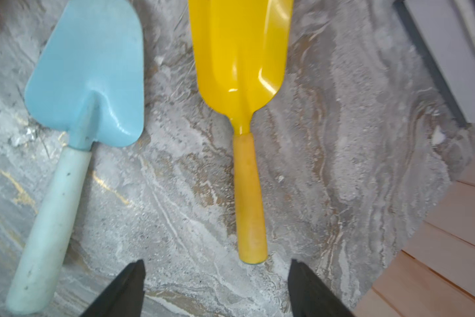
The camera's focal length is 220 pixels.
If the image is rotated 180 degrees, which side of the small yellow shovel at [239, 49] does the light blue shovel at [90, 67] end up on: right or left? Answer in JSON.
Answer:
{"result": "right"}
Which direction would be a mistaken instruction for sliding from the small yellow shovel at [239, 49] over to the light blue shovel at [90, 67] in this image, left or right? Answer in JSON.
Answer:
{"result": "right"}
